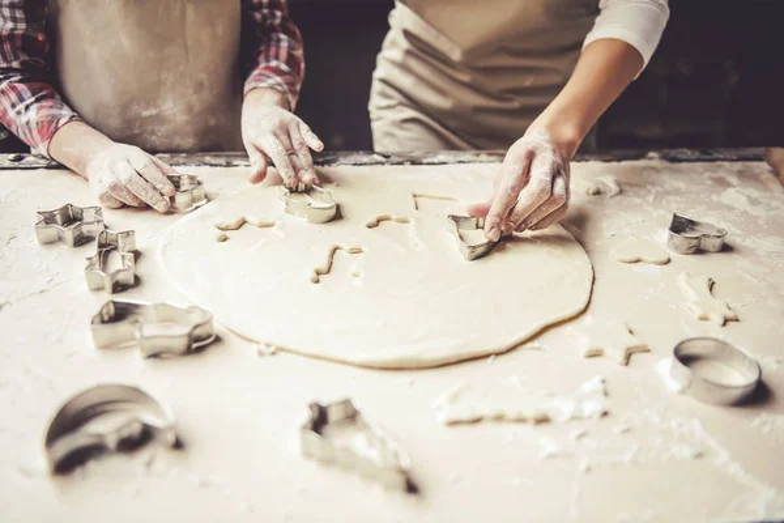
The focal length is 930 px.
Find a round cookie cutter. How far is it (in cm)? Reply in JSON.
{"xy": [711, 364], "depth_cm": 70.6}
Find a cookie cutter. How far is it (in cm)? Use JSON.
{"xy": [106, 425], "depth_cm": 62.0}
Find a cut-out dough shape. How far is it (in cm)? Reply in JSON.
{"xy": [522, 403], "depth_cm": 65.5}
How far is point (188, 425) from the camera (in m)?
0.63
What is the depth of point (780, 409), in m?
0.66
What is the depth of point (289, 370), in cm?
67.6
